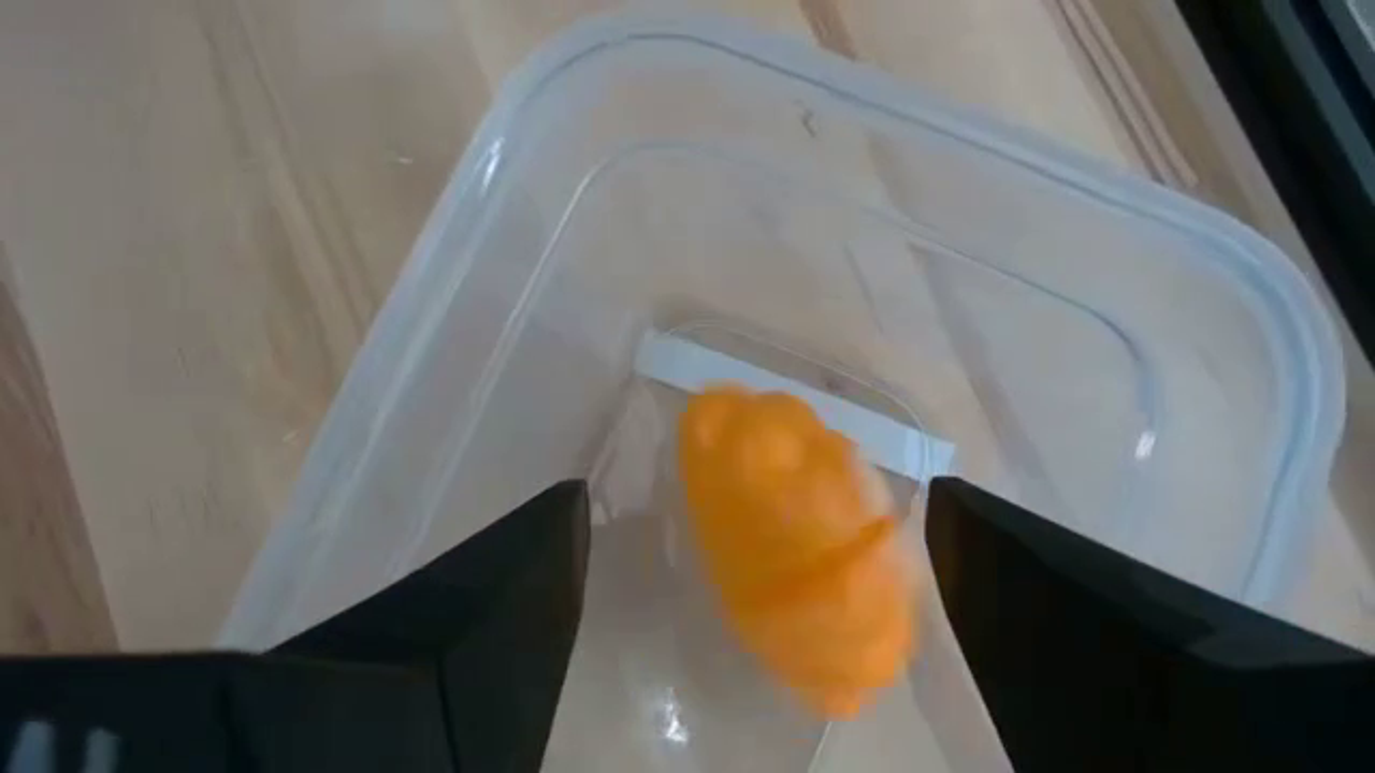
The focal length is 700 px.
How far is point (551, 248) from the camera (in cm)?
18.1
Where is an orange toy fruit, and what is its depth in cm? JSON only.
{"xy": [789, 505], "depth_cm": 13.7}
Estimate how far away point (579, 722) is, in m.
0.17
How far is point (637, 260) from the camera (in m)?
0.18
